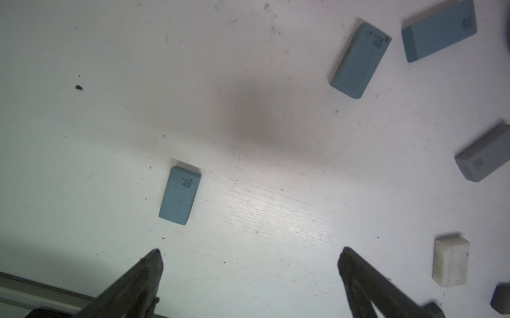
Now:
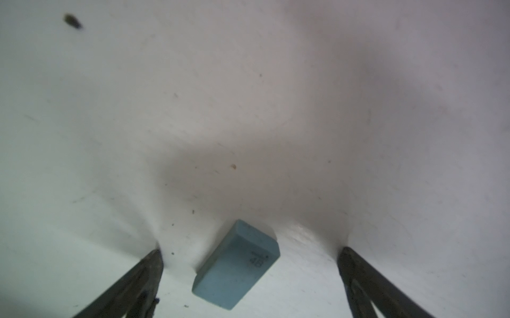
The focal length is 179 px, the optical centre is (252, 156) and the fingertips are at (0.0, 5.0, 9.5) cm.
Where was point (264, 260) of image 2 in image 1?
[191, 182]
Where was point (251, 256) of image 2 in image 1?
[182, 181]
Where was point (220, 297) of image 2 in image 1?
[175, 215]
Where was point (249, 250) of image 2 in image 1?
[180, 177]
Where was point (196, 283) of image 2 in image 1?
[160, 210]
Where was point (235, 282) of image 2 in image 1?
[180, 201]
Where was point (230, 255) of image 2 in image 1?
[172, 183]
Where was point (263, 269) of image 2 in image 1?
[192, 188]
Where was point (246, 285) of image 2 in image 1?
[187, 202]
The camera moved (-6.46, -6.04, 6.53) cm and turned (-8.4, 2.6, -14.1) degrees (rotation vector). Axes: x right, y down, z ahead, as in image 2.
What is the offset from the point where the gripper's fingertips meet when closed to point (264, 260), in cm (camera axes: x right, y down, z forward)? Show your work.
Match in image 1: (191, 182)
Lens distortion: small
Corrected for the turn = (191, 182) rotated by (8.4, -2.6, 14.1) degrees = (181, 139)
Parallax in y = 139 - 260 = -121 px
Pixels from centre = 139 - 156 = -17 px
Depth = (focal length * move down - pixels from centre * move ahead) / parallax = (179 * (-6.04) - (-17) * 6.53) / (-121) = (-1081.16 - (-111.01)) / (-121) = -970.15 / (-121) = 8.0 cm
Right of the camera: about 0.5 cm
Down from the camera: about 4.4 cm
Offset = (right, down, depth) - fingertips = (0.5, 4.4, 8.0) - (0.0, 5.0, 9.5) = (0.5, -0.6, -1.5) cm
If I closed now, would that point be between the fingertips? maybe
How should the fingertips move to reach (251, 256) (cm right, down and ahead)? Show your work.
Match in image 1: (182, 181)
Lens distortion: small
Corrected for the turn = (182, 181) rotated by (8.4, -2.6, 14.1) degrees = (172, 136)
Parallax in y = 136 - 256 = -120 px
Pixels from centre = 136 - 156 = -20 px
Depth = (focal length * move down - pixels from centre * move ahead) / parallax = (179 * (-6.04) - (-20) * 6.53) / (-120) = (-1081.16 - (-130.6)) / (-120) = -950.56 / (-120) = 7.9 cm
Right of the camera: about 0.0 cm
Down from the camera: about 4.1 cm
Offset = (right, down, depth) - fingertips = (0.0, 4.1, 7.9) - (0.0, 5.0, 9.5) = (0.0, -0.9, -1.6) cm
If I closed now, would that point be between the fingertips? maybe
